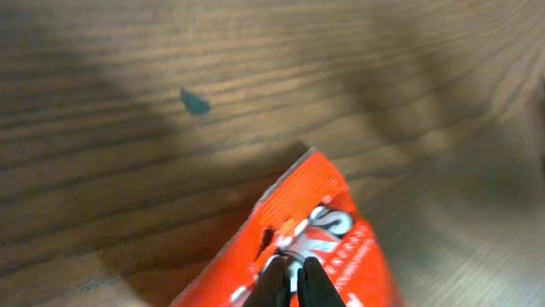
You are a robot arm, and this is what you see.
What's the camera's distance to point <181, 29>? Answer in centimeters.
16.9 centimeters

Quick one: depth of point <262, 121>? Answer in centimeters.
18.0 centimeters

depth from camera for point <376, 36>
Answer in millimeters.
241 millimeters

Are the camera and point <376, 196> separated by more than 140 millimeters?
yes

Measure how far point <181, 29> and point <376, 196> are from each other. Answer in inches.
5.9 inches

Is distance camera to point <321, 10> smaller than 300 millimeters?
yes

